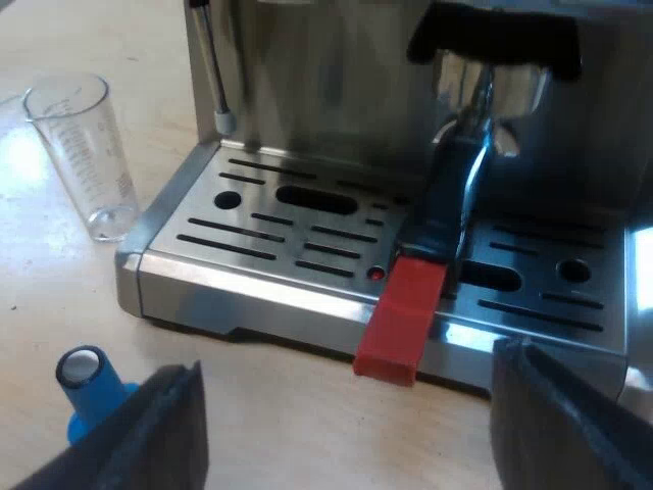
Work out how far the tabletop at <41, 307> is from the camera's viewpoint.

Around 42.3 centimetres.

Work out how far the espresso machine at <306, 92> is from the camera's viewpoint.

Around 40.4 centimetres.

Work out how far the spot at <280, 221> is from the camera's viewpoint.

Around 39.9 centimetres.

